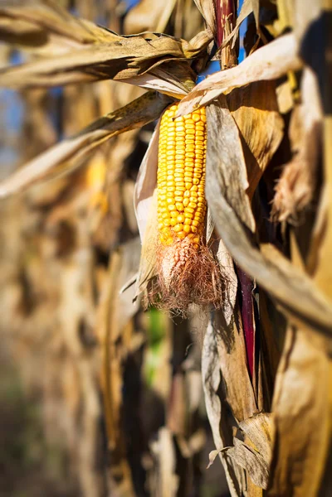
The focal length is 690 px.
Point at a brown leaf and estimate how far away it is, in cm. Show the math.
Location: (117, 353)
Opposite edges: (122, 246), (124, 492)
Span in pixels = √((124 − 122)² + (492 − 246)²) = 246 px
Actual span ≈ 38.9 cm
Depth = focal length × actual span / span in pixels = 690 × 38.9 / 246 = 109.1 cm
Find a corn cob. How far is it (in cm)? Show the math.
Location: (181, 176)
Opposite edges: (176, 105), (179, 239)
Span in pixels = √((179 − 176)² + (239 − 105)²) = 134 px
Actual span ≈ 14.1 cm
Depth = focal length × actual span / span in pixels = 690 × 14.1 / 134 = 72.6 cm
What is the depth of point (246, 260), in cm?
58.8
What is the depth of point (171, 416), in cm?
110.2
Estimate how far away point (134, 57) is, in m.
0.726
